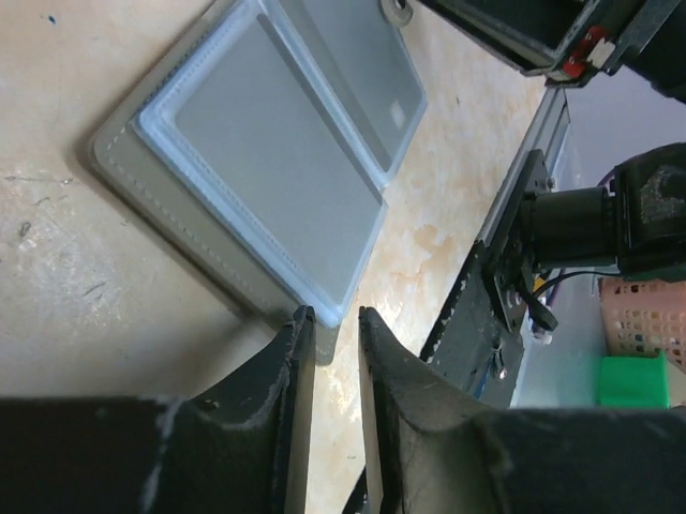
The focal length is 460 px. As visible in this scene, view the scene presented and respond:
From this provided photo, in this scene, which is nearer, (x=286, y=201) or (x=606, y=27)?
(x=286, y=201)

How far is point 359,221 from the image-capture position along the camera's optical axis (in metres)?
0.190

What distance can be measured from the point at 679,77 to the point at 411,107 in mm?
118

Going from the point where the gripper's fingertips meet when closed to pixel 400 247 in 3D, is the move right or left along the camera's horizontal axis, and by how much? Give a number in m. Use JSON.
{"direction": "right", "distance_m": 0.031}

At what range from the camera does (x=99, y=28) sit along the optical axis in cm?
11.2

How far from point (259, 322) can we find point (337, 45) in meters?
0.114

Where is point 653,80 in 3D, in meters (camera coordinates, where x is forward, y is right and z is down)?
(0.209, 0.140, -0.080)

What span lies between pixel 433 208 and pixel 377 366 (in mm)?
184

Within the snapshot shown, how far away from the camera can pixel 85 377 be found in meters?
0.105

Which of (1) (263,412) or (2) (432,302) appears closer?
(1) (263,412)

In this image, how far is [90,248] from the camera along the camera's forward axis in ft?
0.352

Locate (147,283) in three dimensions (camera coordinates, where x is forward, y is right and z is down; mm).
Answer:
(119, -51, 7)

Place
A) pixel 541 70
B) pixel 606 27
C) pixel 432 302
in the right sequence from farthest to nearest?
pixel 432 302 → pixel 541 70 → pixel 606 27

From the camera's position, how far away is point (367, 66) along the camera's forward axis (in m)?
0.204

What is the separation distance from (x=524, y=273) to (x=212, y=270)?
273 mm

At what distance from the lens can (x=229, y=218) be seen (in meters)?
0.133

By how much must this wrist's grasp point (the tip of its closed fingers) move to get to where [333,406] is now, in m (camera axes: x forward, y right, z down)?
(0.032, -0.001, 0.039)

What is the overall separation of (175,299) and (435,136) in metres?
0.195

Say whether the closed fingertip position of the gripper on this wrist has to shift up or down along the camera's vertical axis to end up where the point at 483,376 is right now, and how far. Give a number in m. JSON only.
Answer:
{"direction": "down", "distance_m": 0.059}

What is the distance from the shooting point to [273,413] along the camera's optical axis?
2.68 inches

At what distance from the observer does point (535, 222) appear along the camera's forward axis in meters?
0.363

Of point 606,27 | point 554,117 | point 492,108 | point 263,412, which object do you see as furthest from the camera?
point 554,117

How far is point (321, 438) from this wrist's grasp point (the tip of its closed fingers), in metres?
0.056

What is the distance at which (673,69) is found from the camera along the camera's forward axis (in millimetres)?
198

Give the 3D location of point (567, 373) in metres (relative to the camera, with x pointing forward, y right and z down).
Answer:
(0.512, 0.248, 0.128)

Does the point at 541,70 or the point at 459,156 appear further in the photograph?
the point at 459,156

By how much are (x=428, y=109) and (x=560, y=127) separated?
0.383m
